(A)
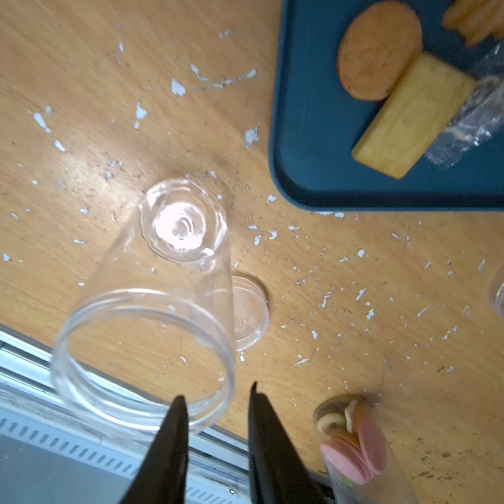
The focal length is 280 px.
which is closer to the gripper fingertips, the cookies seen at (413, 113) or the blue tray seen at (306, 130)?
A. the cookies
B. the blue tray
B
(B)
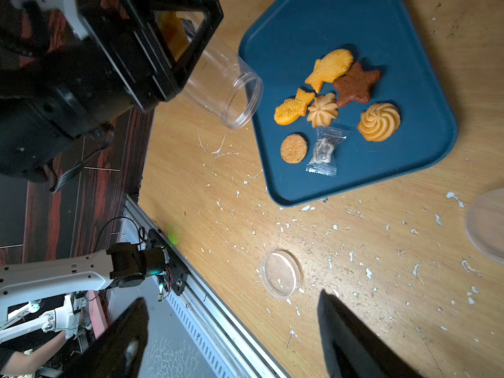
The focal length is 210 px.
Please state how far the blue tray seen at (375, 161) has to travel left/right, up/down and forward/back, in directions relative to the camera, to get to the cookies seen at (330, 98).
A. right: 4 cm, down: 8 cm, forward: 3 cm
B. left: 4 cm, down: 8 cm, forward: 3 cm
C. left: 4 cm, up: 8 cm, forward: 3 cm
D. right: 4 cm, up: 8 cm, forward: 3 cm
C
